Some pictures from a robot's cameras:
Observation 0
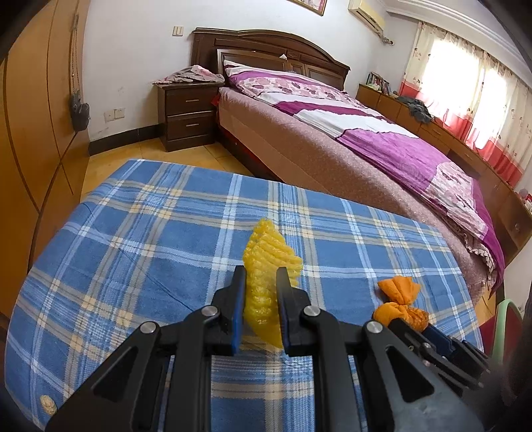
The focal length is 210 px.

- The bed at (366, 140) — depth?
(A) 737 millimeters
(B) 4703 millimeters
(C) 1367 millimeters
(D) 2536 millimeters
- (A) 737 millimeters
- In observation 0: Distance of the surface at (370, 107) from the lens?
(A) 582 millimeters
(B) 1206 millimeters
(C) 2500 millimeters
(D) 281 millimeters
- (C) 2500 millimeters
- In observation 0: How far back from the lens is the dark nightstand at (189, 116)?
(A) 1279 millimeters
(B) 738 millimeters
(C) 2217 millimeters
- (A) 1279 millimeters
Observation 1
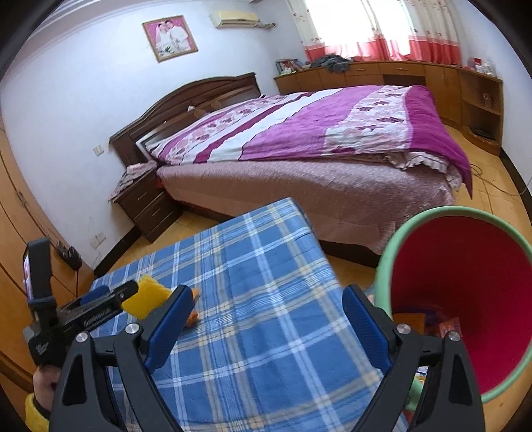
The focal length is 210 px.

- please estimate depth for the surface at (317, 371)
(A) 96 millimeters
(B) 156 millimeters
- (B) 156 millimeters
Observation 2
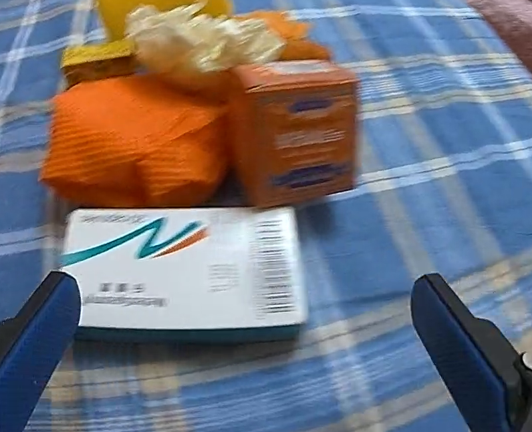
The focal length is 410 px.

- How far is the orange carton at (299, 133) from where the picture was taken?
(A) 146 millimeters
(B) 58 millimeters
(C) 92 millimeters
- (A) 146 millimeters
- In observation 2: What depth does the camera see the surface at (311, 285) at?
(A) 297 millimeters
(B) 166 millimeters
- (B) 166 millimeters
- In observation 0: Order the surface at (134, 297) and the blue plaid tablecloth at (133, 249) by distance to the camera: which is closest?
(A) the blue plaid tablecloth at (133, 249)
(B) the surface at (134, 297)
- (B) the surface at (134, 297)
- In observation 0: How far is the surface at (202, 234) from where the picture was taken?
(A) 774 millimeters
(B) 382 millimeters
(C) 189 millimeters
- (C) 189 millimeters
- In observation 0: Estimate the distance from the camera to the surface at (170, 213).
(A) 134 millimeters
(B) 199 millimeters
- (B) 199 millimeters
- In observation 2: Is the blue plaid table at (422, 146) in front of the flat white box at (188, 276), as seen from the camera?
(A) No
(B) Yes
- (A) No
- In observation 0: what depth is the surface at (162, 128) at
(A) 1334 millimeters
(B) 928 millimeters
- (A) 1334 millimeters
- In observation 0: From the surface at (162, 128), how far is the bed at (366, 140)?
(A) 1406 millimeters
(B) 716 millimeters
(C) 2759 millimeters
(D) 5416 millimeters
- (A) 1406 millimeters
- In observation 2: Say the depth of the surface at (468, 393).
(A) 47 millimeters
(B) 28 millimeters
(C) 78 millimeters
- (C) 78 millimeters
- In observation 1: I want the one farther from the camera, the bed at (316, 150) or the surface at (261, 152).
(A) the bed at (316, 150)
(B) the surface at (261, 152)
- (B) the surface at (261, 152)
